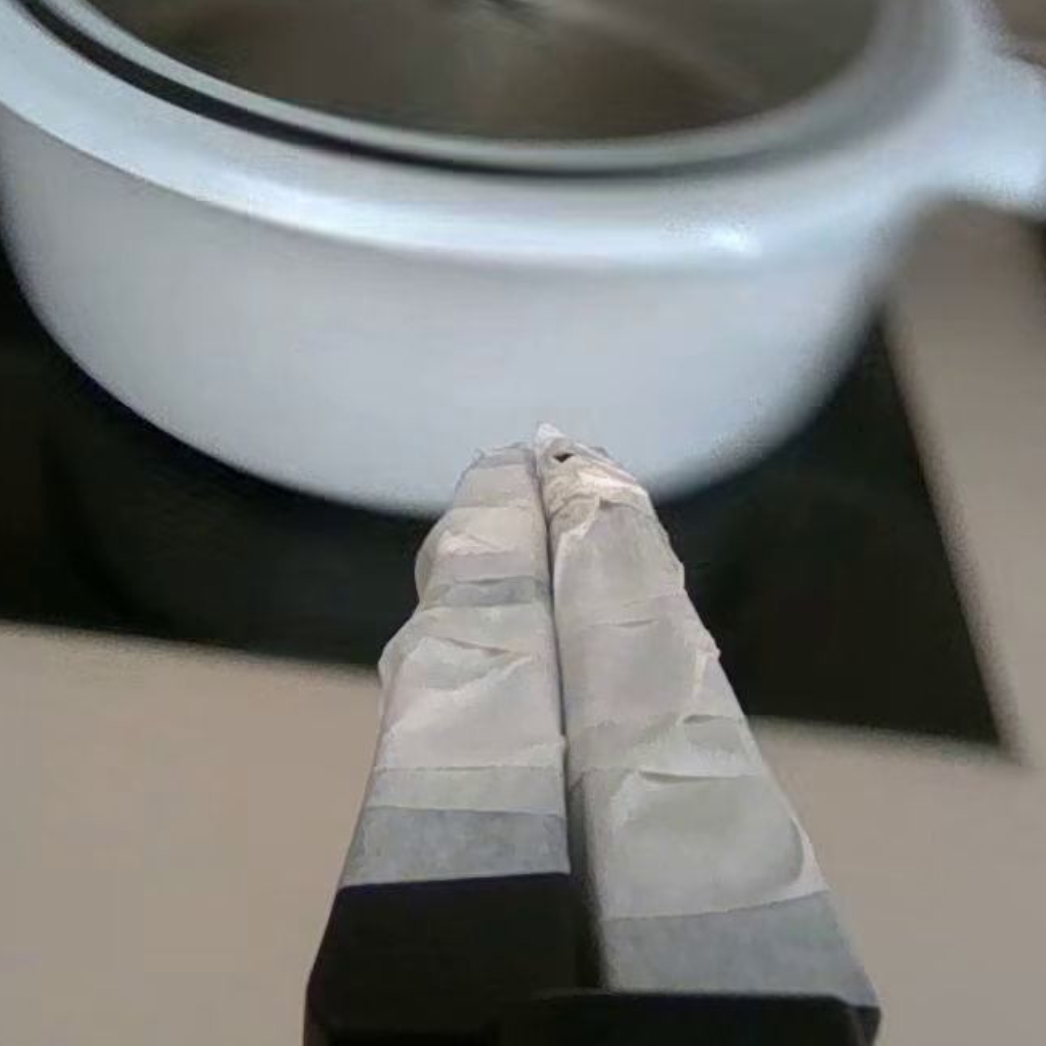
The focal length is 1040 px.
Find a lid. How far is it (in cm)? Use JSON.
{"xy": [542, 58], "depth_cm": 40.4}
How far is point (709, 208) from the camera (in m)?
0.245
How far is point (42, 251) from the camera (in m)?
0.309
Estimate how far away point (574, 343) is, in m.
0.266
